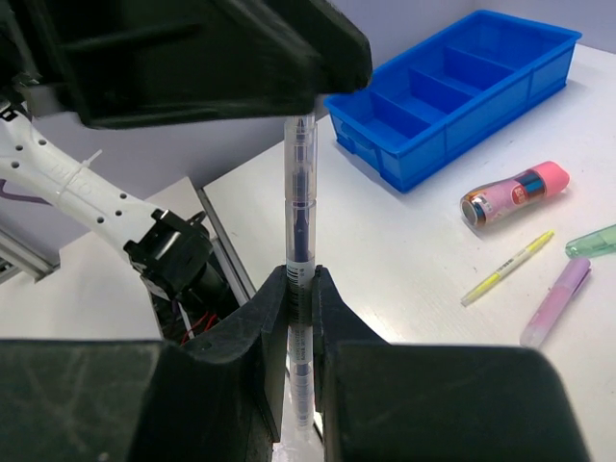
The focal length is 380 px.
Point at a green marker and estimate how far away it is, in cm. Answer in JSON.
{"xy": [600, 243], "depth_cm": 41.3}
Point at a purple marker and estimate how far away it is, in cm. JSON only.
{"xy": [574, 276], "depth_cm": 39.0}
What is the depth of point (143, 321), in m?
0.532
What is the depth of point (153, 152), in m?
0.670
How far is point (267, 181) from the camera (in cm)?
65.9
